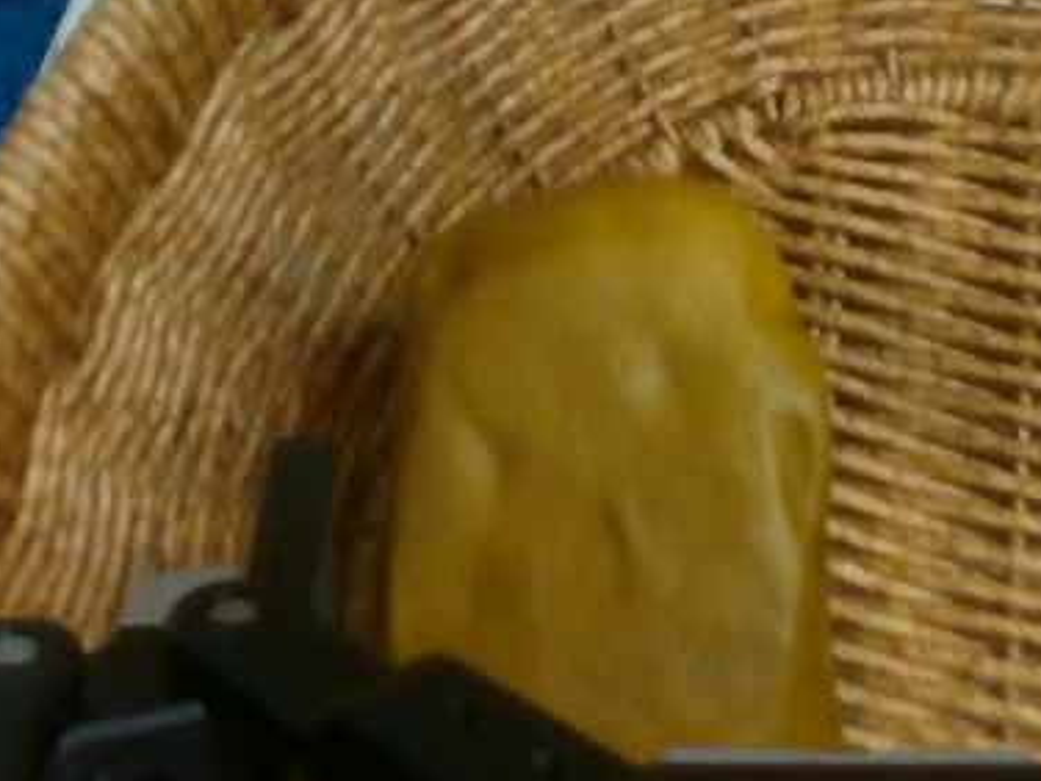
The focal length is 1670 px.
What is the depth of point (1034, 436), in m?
0.244
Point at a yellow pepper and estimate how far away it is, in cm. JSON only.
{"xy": [613, 469], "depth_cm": 19.6}
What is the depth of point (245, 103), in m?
0.225
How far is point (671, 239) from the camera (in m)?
0.208
